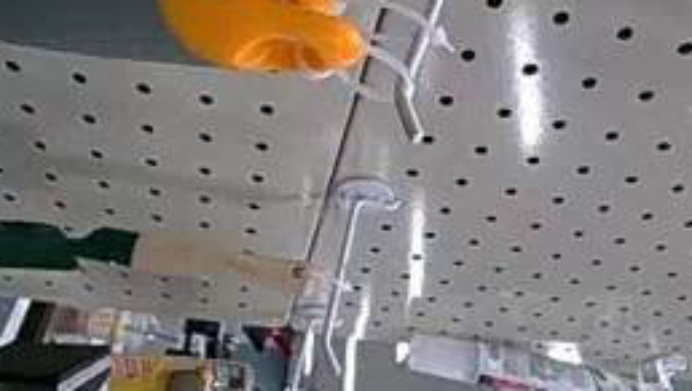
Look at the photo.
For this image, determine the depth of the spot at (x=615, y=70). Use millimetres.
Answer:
Seen from the camera, the spot at (x=615, y=70) lies at a depth of 255 mm.
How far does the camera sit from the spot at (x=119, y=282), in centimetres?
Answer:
In this image, the depth of the spot at (x=119, y=282) is roughly 44.5 cm.
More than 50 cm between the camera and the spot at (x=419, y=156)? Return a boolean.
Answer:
false
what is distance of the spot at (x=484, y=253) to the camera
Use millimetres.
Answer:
In camera coordinates, the spot at (x=484, y=253) has a depth of 392 mm.
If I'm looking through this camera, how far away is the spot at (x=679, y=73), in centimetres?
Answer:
The estimated depth of the spot at (x=679, y=73) from the camera is 25.3 cm.
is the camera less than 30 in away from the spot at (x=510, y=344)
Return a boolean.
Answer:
true
